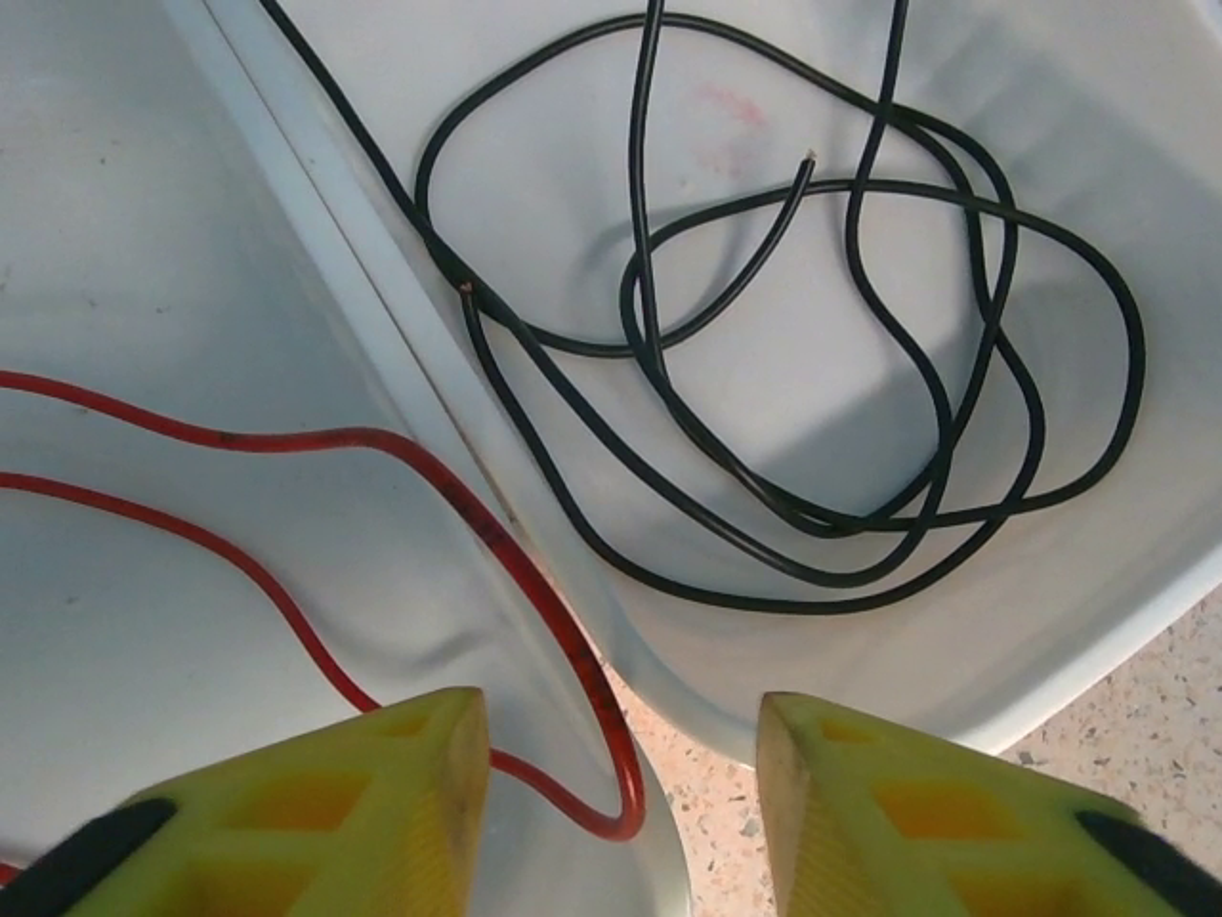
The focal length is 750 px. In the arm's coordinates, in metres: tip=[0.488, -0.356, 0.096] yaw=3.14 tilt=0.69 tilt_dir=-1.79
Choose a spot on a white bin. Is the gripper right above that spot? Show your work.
White bin: at (1093, 96)
Spot straight below the gripper: (563, 675)
Error right in the image ≈ 0.112 m
Error up in the image ≈ 0.127 m
Image right, in the arm's axes = (cos(yaw), sin(yaw)) = (cos(3.14), sin(3.14)) = (-1.000, 0.002)
Image up, in the arm's axes = (-sin(yaw), cos(yaw)) = (-0.002, -1.000)
Move = error right × image right + error up × image up = 0.112 × (-1.000, 0.002) + 0.127 × (-0.002, -1.000) = (-0.112, -0.127) m
Goal = tip + move = (0.488, -0.356) + (-0.112, -0.127) = (0.376, -0.483) m
Distance to move = √((-0.112)² + (-0.127)²) = 0.169 m
Lined up (within 0.02 m)? 0.169 ≥ 0.02, so no
